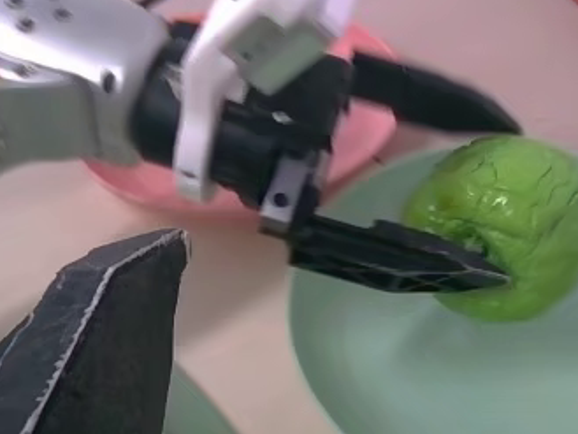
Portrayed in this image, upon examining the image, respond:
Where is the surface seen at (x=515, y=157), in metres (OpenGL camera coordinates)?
(0.086, 0.023, -0.256)

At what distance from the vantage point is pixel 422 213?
0.270 m

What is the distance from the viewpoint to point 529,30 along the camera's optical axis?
0.471 metres

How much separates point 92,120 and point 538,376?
19.6cm

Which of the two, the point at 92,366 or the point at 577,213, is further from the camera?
the point at 577,213

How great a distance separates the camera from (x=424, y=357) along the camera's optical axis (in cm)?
27.7

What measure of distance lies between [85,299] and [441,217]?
205 mm

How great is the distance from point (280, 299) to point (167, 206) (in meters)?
0.078

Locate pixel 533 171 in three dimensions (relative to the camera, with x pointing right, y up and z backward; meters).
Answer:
(0.091, 0.017, -0.251)

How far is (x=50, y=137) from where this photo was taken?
26.7 centimetres

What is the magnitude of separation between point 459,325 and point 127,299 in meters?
0.228

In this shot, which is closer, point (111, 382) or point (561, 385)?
point (111, 382)

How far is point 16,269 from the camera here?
1.139 feet

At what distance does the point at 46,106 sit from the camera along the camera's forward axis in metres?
0.256

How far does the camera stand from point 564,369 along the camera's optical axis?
26.6 cm

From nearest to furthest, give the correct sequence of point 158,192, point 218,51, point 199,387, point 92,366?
point 92,366
point 218,51
point 199,387
point 158,192

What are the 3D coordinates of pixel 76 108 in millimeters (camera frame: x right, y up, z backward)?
(-77, 40, -260)

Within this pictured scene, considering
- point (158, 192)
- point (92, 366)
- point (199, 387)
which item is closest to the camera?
point (92, 366)

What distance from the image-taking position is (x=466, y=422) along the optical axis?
0.256 m

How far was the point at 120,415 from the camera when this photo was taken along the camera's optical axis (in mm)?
76

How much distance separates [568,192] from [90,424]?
0.720 feet

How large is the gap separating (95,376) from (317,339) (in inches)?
8.39

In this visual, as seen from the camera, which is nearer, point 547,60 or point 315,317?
point 315,317
